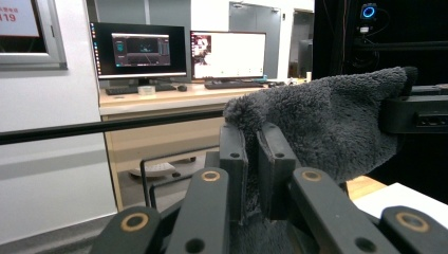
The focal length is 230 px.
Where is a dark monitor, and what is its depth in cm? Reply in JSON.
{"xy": [227, 52], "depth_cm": 175.9}
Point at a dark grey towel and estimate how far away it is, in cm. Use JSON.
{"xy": [323, 111], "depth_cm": 15.2}
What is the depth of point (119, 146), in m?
1.299
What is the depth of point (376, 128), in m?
0.161
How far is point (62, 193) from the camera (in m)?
1.190
